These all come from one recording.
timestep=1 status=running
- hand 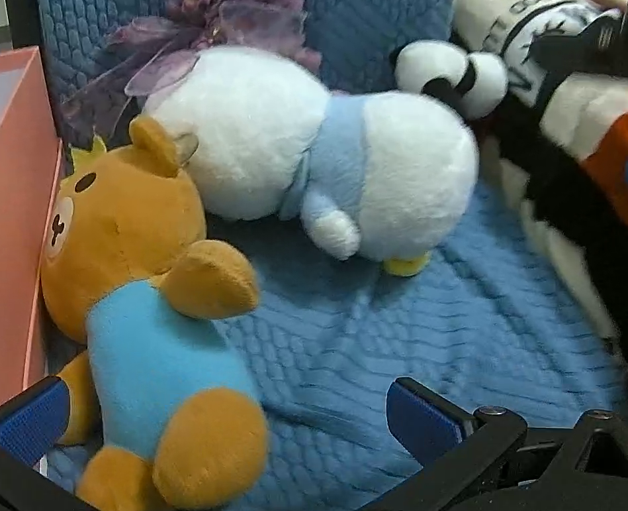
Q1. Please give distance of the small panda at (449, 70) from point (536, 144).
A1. It's about 10.2 cm.

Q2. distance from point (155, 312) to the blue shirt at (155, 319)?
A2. ~0.4 cm

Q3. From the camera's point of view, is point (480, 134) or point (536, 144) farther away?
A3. That's point (480, 134).

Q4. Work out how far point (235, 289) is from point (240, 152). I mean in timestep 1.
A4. That's roughly 12.9 cm.

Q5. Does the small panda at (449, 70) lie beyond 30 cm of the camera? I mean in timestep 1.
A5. Yep.

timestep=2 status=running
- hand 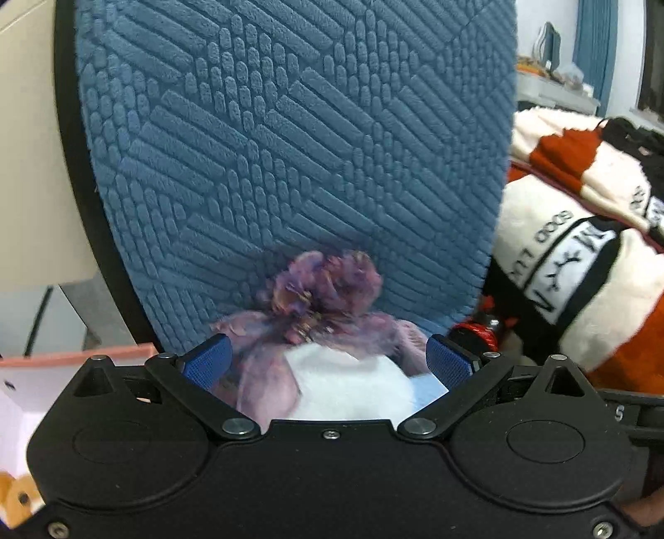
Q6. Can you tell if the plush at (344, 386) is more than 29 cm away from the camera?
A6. Nope.

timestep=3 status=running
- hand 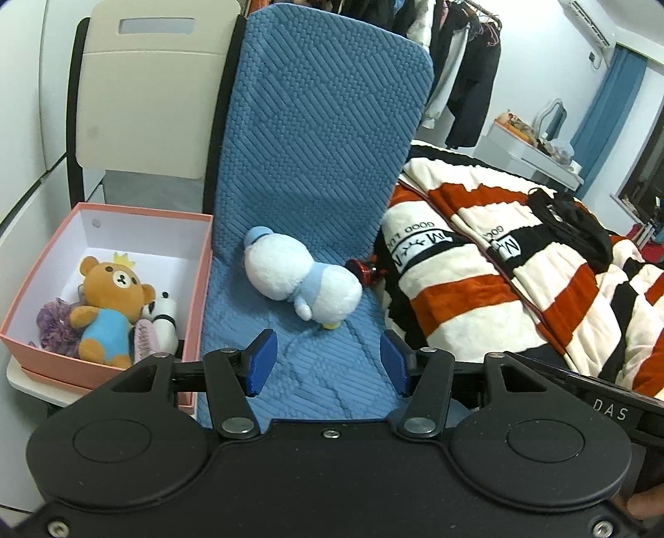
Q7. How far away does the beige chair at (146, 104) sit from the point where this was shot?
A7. 45.5 cm or so.

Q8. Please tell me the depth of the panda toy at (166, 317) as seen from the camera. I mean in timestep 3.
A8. I'd say 47.0 cm.

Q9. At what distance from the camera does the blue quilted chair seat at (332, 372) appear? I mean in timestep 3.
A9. The depth is 54.8 cm.

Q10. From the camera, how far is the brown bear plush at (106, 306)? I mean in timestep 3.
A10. The camera is 41.7 cm from the brown bear plush at (106, 306).

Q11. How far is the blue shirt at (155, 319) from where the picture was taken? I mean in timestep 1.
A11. It's about 22.2 cm away.

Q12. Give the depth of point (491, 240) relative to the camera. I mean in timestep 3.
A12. Somewhere near 69.4 cm.

